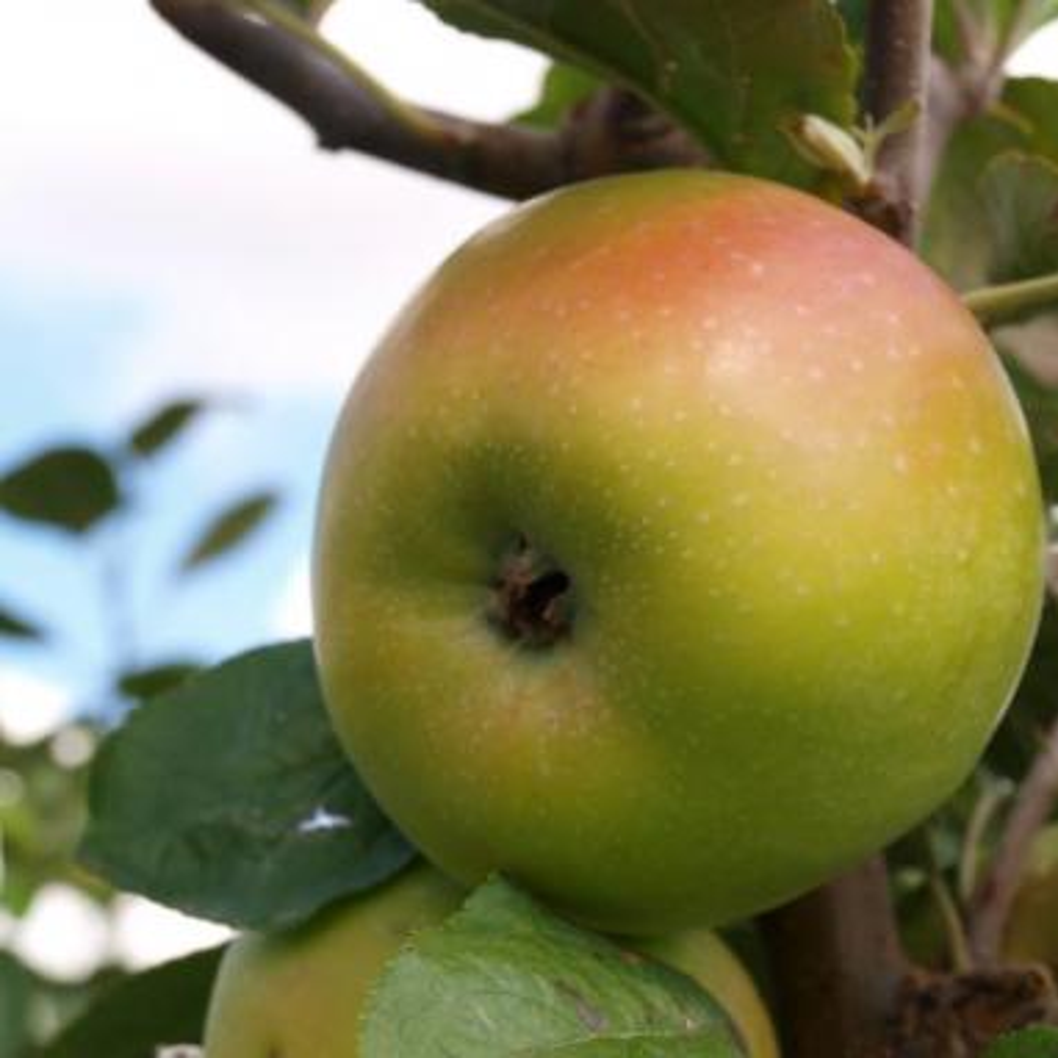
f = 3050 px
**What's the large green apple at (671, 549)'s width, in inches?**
Somewhere near 3.0 in.

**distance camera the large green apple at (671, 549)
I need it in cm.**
Somewhere near 30.2 cm.

